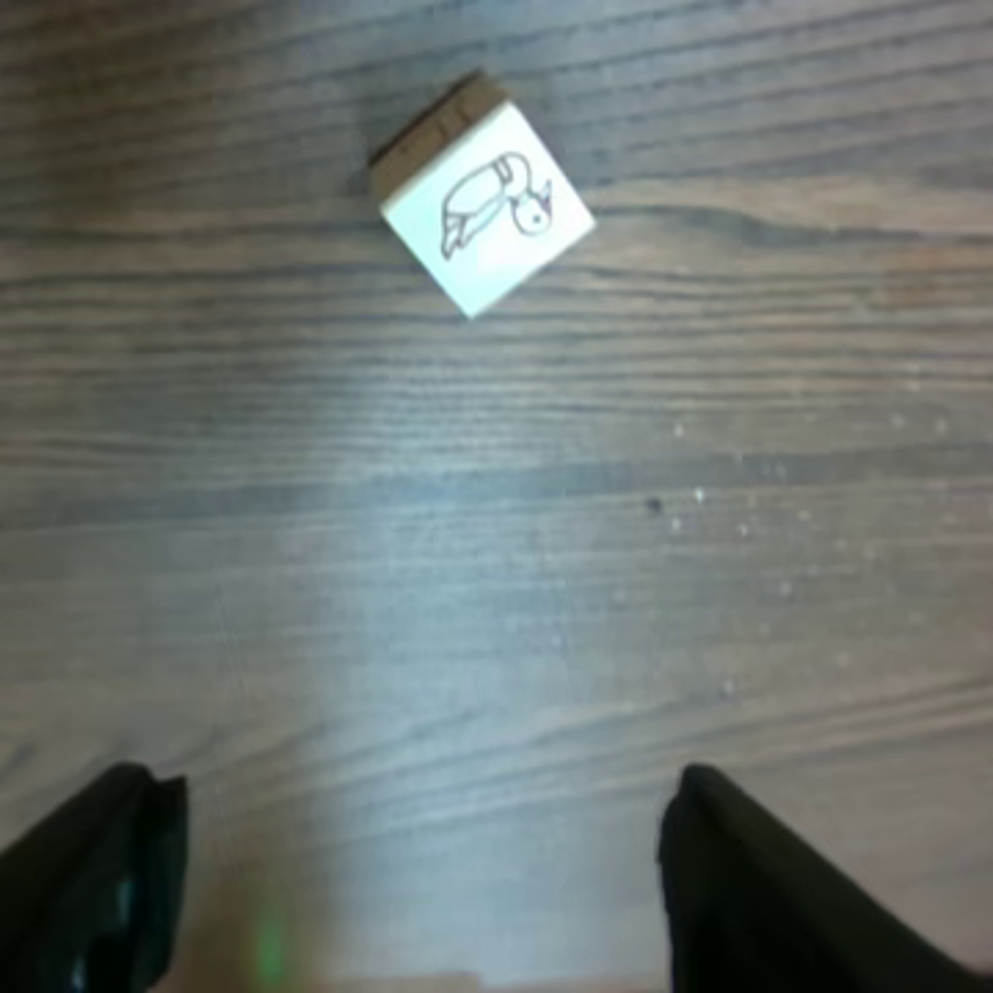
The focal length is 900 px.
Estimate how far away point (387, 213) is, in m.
0.169
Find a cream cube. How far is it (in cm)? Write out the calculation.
Position in the image: (478, 197)
Endpoints: (412, 248), (542, 145)
Size in pixels = sqrt((542 - 412)^2 + (248 - 145)^2) = 166 px
Actual size: about 3.0 cm
Distance from the camera = focal length * actual size / size in pixels = 900 * 3.0 / 166 = 16.3 cm
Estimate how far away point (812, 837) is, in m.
0.338
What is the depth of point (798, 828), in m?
0.334
